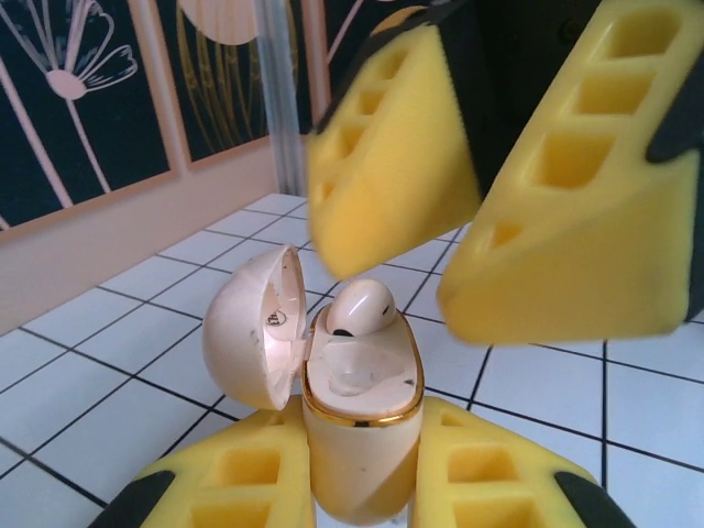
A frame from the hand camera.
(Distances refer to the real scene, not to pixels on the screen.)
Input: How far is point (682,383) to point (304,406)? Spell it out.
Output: forty-two centimetres
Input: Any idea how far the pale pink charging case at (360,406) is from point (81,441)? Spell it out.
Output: thirty-eight centimetres
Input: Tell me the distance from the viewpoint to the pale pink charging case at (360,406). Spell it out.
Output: seven centimetres
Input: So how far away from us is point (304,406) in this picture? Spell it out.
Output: seven centimetres
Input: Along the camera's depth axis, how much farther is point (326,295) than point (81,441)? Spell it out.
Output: eighteen centimetres
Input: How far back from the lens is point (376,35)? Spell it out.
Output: twelve centimetres
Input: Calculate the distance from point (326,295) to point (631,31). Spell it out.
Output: forty-seven centimetres
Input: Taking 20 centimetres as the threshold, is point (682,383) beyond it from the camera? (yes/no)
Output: yes
